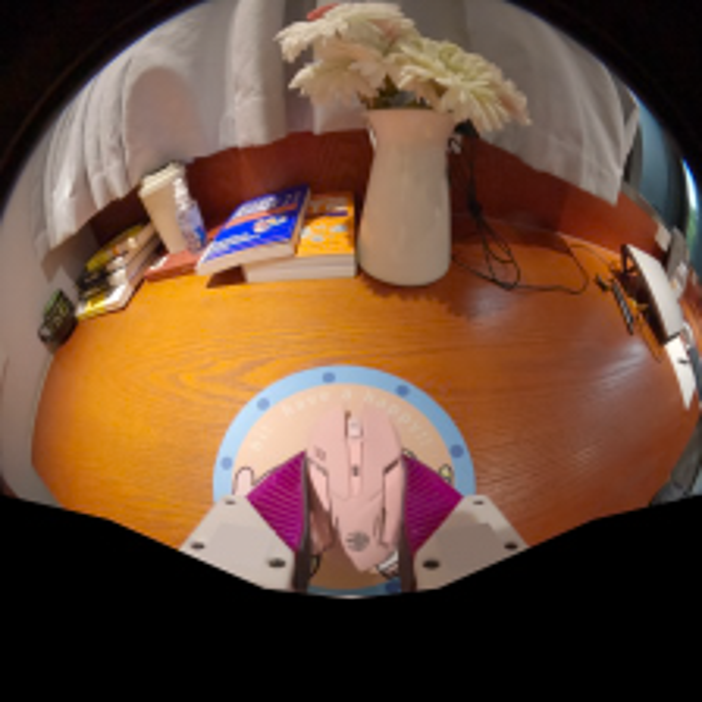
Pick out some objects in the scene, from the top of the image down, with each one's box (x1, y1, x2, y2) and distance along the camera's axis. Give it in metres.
1. white vase: [357, 110, 454, 285], 0.275 m
2. black cable: [451, 122, 589, 295], 0.395 m
3. white paper cup: [138, 163, 188, 254], 0.286 m
4. blue book: [194, 185, 310, 276], 0.338 m
5. orange book: [244, 191, 357, 282], 0.332 m
6. round blue mouse pad: [213, 367, 476, 595], 0.226 m

